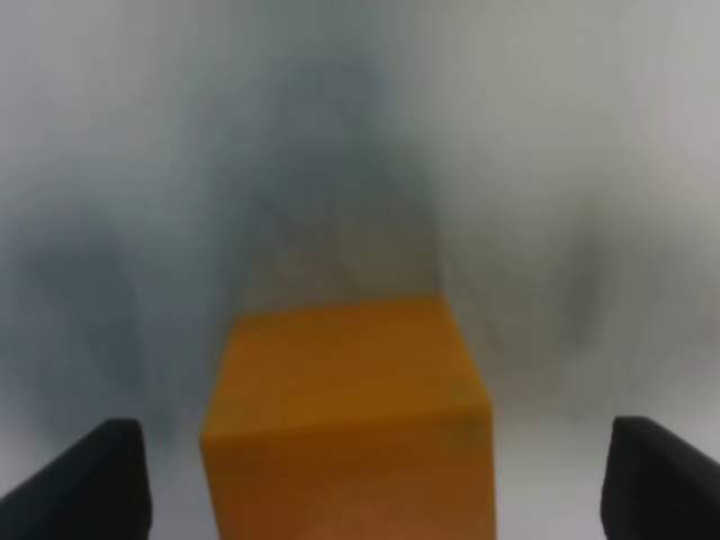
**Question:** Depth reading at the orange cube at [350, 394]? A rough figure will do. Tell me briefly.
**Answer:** Close to 109 millimeters.

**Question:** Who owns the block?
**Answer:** The photo can't tell us who owns it.

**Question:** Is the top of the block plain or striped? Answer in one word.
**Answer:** Plain

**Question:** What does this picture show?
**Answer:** A blurry close-up shows an orange block on a grey, slightly shiny surface, with dark gripper fingertips at the lower left and right edges.

